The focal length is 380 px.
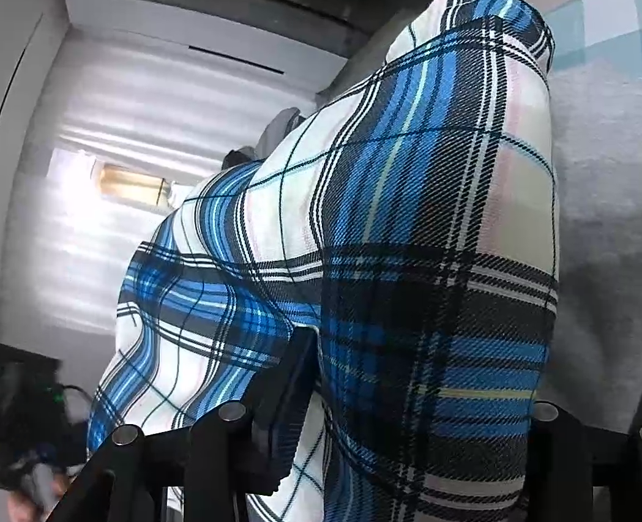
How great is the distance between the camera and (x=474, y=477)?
0.060 meters

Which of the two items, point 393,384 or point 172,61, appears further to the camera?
point 172,61

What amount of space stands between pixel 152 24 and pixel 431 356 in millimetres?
2827

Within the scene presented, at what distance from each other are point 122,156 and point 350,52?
182.8 centimetres

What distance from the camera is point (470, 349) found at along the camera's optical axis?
0.065 meters

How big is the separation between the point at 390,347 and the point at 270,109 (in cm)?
302.2

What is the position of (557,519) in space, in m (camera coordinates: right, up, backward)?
(0.036, -0.045, -0.043)

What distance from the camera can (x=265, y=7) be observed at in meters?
1.794

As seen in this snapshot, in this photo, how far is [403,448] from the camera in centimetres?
6.9

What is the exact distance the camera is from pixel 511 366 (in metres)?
0.065

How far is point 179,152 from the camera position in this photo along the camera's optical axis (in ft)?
8.777

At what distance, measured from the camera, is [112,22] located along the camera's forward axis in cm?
199.8

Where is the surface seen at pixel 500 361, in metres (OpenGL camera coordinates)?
(0.033, -0.020, -0.065)

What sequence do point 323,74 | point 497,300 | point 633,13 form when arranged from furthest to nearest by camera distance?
point 323,74, point 633,13, point 497,300

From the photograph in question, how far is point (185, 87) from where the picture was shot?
2.597 metres

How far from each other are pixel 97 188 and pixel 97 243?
409 millimetres

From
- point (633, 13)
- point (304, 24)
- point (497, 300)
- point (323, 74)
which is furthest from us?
point (323, 74)

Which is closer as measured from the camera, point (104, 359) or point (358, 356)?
point (358, 356)

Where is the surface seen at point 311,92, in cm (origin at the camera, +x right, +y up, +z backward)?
(-10.7, 131.1, -276.2)

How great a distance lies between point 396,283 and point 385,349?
1.4 cm

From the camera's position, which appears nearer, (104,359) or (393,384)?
(393,384)

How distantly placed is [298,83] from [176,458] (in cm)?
294.4

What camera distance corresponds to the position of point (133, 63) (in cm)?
242.5
